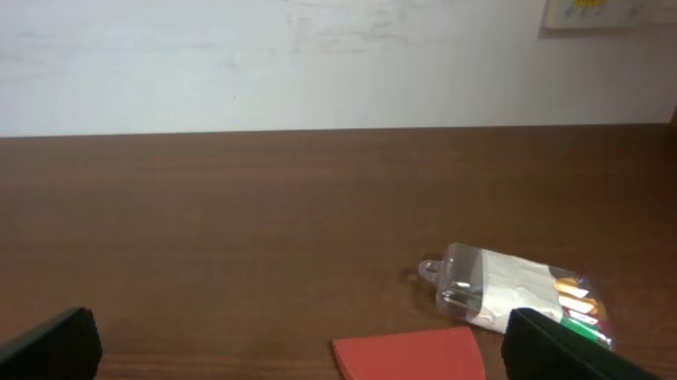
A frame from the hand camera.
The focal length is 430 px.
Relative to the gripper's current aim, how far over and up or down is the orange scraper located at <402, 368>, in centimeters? right 6.6 centimeters / down 15.5 centimeters
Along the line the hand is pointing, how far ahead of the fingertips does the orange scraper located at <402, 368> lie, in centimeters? 12.3 centimeters
